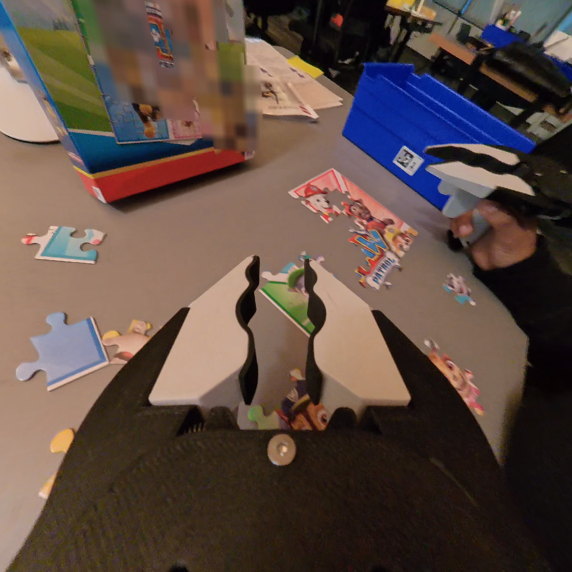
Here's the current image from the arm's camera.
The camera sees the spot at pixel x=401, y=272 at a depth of 30 cm.
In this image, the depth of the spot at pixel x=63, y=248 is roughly 19 cm.
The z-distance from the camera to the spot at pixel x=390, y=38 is 374 cm.
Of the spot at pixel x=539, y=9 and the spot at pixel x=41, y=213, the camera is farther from the spot at pixel x=539, y=9.
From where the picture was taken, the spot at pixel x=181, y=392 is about 6 cm away.
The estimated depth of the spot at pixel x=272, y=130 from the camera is 39 cm.
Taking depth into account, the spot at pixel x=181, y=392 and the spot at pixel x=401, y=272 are 30 cm apart.
